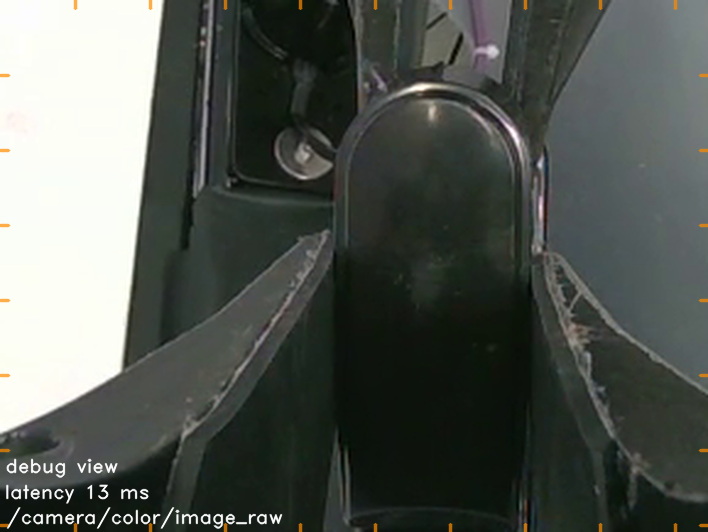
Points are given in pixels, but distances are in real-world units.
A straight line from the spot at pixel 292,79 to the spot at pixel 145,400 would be 16.4 in long.
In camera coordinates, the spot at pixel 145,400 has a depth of 3.4 in.
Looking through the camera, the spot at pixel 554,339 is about 4.1 in away.
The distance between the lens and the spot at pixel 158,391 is 3.6 in.
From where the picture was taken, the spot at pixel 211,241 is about 17.9 in away.
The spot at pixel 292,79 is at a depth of 19.3 in.
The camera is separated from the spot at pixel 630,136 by 22.7 in.
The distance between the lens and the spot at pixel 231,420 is 3.3 in.
